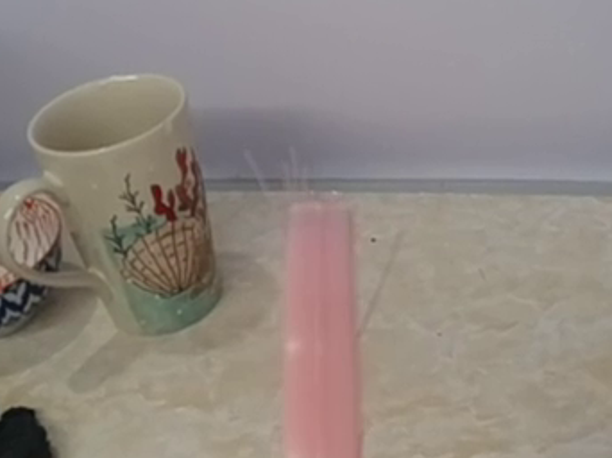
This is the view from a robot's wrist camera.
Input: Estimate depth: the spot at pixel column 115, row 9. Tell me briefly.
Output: The spot at pixel column 115, row 9 has a depth from the camera of 65.4 cm.
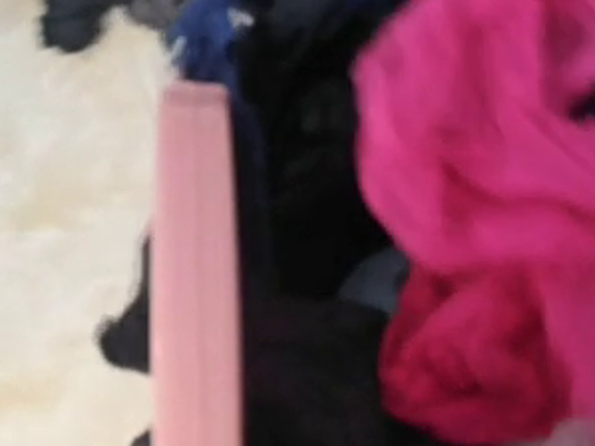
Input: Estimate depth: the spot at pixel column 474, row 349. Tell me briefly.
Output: The spot at pixel column 474, row 349 has a depth from the camera of 13.5 cm.
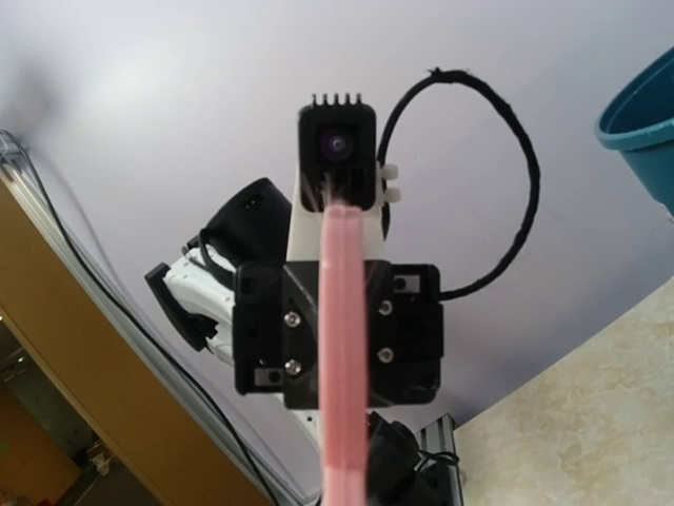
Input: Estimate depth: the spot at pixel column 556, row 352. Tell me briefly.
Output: The spot at pixel column 556, row 352 has a depth from the camera of 73.7 cm.
